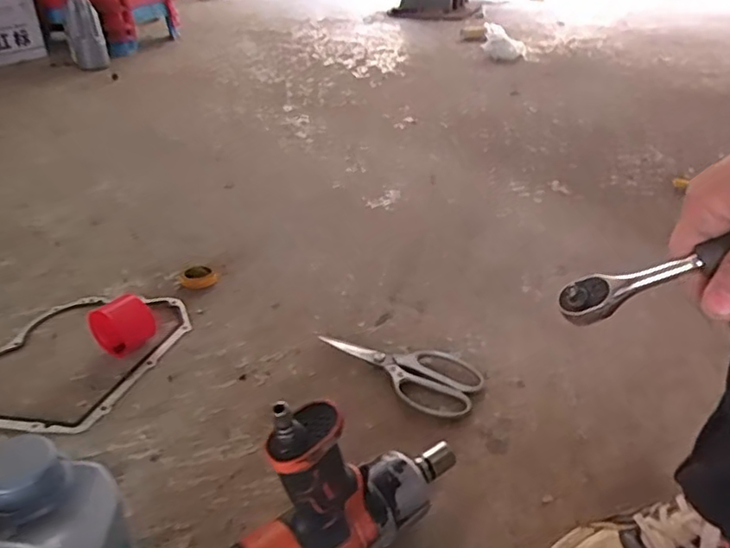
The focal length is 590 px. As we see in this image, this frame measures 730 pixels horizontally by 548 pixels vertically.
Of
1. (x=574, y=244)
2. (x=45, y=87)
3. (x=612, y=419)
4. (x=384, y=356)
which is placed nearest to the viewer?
(x=612, y=419)

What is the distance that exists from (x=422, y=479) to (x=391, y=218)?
616 mm

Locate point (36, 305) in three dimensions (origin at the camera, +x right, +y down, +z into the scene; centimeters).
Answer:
(-45.8, 4.4, 83.0)

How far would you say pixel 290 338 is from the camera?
76.7cm

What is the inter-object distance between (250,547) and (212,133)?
1175mm

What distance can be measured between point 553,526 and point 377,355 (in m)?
0.276

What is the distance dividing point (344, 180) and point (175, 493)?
30.58 inches

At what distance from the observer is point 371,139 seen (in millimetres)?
1415

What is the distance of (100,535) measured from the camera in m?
0.339

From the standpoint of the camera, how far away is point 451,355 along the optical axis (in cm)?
73.6

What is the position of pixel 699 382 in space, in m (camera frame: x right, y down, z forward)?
(0.390, 0.126, 0.691)

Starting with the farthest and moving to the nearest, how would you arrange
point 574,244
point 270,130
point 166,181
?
point 270,130 → point 166,181 → point 574,244

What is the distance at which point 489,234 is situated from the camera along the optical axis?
102.8cm

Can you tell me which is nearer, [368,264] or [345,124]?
[368,264]

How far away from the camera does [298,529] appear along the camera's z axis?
0.440 m

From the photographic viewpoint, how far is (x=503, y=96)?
1831mm

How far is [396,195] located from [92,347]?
0.624 m

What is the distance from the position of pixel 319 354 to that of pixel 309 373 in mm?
33

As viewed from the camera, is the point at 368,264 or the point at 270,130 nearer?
the point at 368,264

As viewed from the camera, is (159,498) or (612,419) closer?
(159,498)

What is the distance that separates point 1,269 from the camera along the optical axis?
911 mm

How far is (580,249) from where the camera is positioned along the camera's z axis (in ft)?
3.214

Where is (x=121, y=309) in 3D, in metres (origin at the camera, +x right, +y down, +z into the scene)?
(-0.299, 0.043, 0.730)
